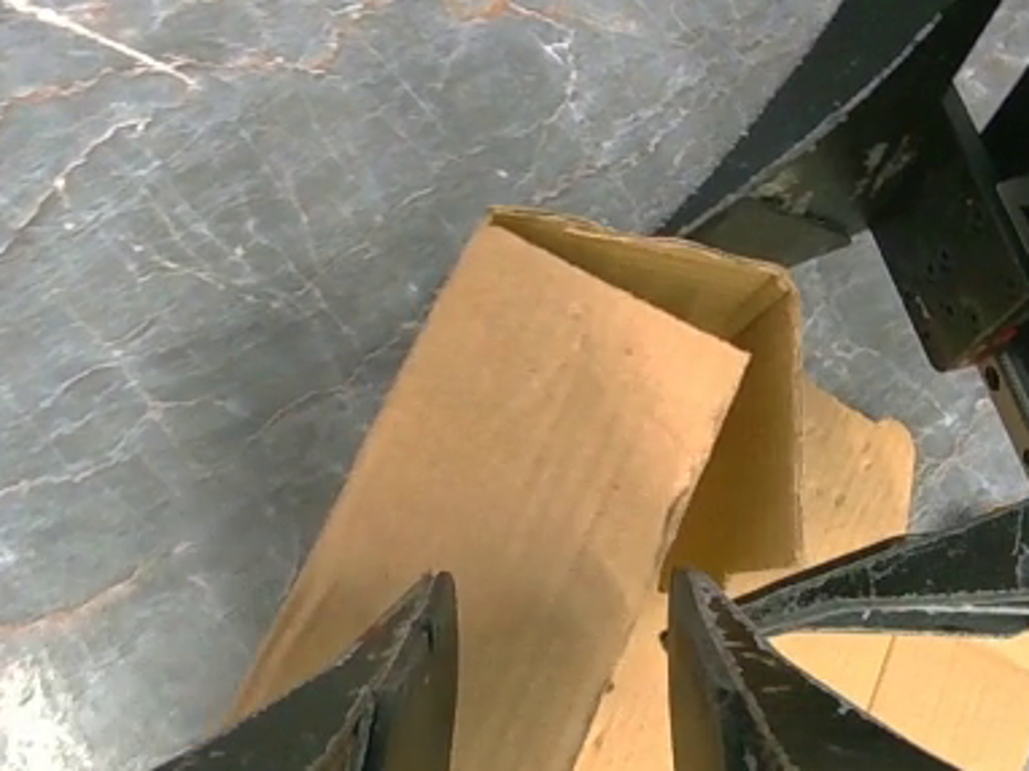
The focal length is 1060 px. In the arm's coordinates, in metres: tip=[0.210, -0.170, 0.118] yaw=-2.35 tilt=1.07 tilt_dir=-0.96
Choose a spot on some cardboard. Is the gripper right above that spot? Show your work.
Cardboard: pixel (591, 416)
Where the gripper would land: (538, 607)
Gap right in the image ~ 0.009 m
Gap up in the image ~ 0.030 m
Image right, in the arm's axes = (cos(yaw), sin(yaw)) = (cos(-2.35), sin(-2.35)) = (-0.703, -0.711)
Image up, in the arm's axes = (-sin(yaw), cos(yaw)) = (0.711, -0.703)
Move = gap right * image right + gap up * image up = 0.009 * (-0.703, -0.711) + 0.030 * (0.711, -0.703) = (0.015, -0.027) m
Goal = tip + move = (0.210, -0.170) + (0.015, -0.027) = (0.225, -0.197) m
Length of the move = sqrt(0.015**2 + (-0.027)**2) = 0.031 m
Lined up (within 0.02 m)? 0.031 >= 0.02, so no
